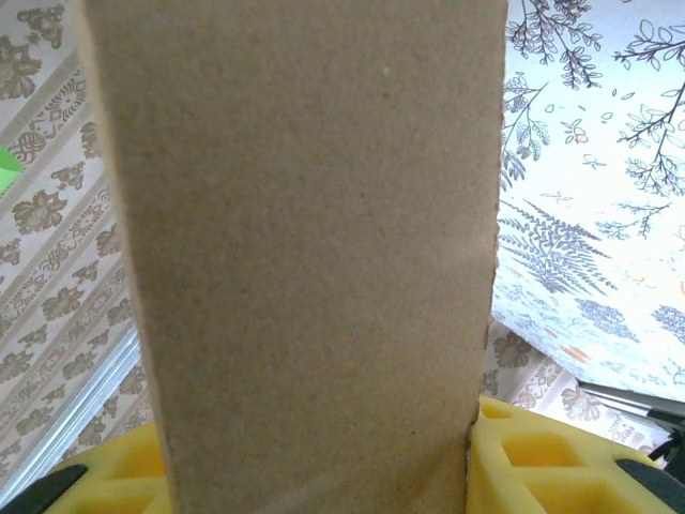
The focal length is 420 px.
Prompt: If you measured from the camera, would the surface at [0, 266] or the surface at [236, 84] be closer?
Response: The surface at [236, 84] is in front.

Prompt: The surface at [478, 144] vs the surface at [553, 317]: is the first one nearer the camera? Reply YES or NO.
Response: YES.

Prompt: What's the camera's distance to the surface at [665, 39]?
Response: About 116 millimetres.

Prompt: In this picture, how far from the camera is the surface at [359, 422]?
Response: Around 67 millimetres.

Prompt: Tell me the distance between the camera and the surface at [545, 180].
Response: It's roughly 223 millimetres from the lens.

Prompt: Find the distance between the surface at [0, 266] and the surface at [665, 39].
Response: Roughly 719 millimetres.

